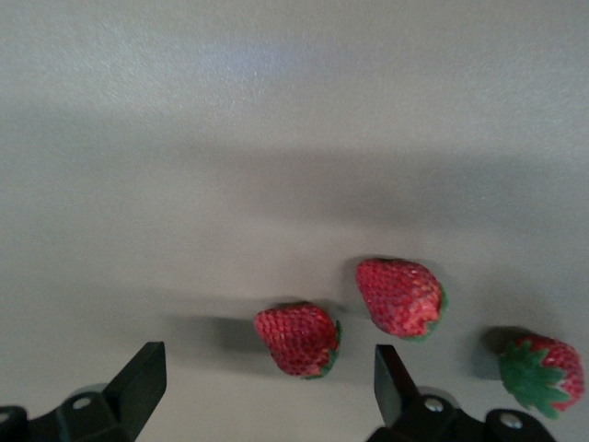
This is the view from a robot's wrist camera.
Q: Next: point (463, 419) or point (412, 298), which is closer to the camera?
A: Point (463, 419) is closest.
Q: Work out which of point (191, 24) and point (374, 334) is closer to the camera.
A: Point (191, 24) is in front.
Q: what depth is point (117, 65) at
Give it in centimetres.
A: Estimated at 14.2 cm.
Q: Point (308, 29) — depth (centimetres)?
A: That's 13.5 cm.
